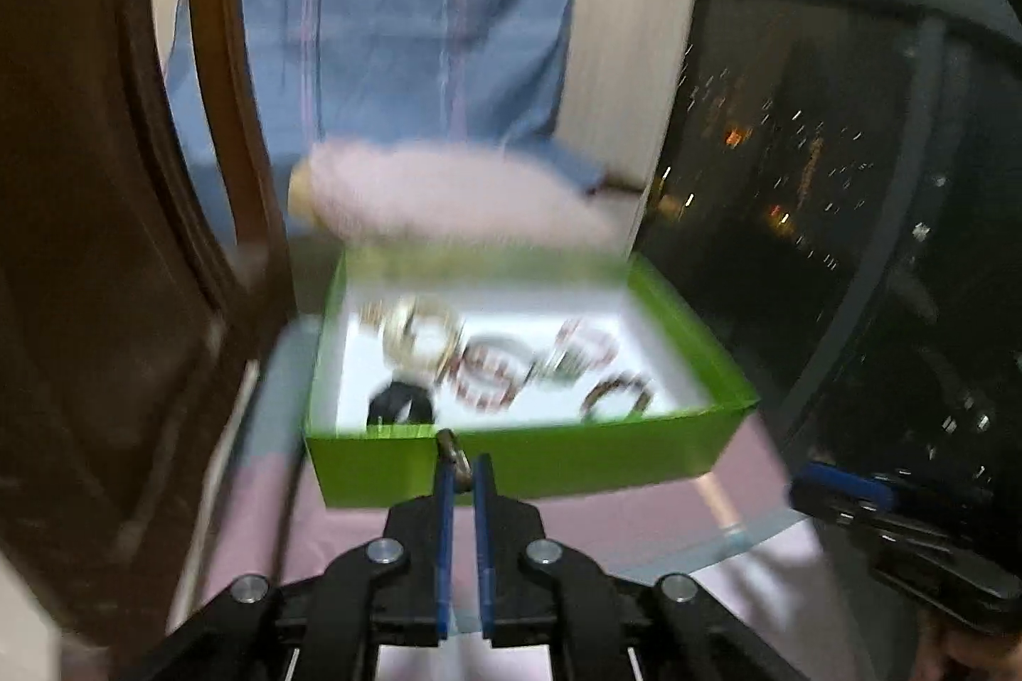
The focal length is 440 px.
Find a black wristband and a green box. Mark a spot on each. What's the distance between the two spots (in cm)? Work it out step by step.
Black wristband: at (402, 402), depth ≈ 24.5 cm
Green box: at (371, 467), depth ≈ 22.0 cm
Offset across the image ≈ 3.5 cm
Depth offset = 24.5 - 22.0 = 2.5 cm
Straight-line distance = √(offset across the image² + depth offset²) = √(3.5² + 2.5²) = 4.3 cm
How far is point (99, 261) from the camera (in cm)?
11.6
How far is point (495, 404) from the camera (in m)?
0.32
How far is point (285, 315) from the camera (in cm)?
32.5
